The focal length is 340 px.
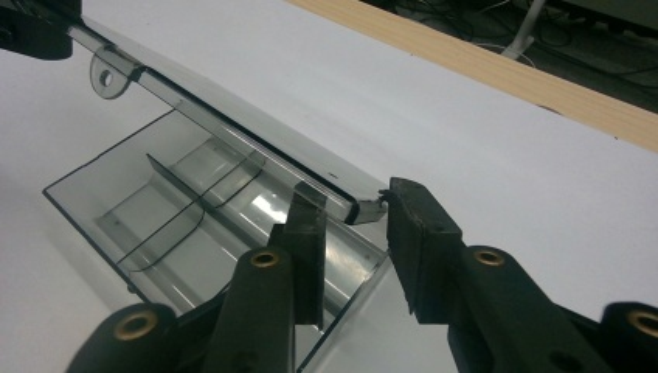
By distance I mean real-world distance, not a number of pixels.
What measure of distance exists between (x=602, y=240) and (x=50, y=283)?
0.367 m

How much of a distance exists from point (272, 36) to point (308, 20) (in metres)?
0.052

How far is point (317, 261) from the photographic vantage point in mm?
77

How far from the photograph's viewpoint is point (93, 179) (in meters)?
0.218

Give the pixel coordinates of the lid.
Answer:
(216, 109)

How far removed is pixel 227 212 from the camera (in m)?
0.242

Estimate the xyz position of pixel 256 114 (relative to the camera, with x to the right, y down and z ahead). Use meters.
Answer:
(-0.064, -0.064, 0.304)

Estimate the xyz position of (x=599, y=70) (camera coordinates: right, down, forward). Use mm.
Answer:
(1083, -459, 1336)

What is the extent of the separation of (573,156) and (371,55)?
0.210 m

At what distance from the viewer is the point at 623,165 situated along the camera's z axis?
270 millimetres

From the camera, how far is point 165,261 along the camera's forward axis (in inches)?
8.65

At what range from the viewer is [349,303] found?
20.2cm

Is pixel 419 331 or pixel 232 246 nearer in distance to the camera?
pixel 419 331

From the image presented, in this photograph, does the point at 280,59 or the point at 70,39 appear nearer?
the point at 70,39

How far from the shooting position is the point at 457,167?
0.884 ft

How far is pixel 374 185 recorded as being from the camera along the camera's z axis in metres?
0.258

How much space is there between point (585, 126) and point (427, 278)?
307mm

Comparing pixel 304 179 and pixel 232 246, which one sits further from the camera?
pixel 232 246
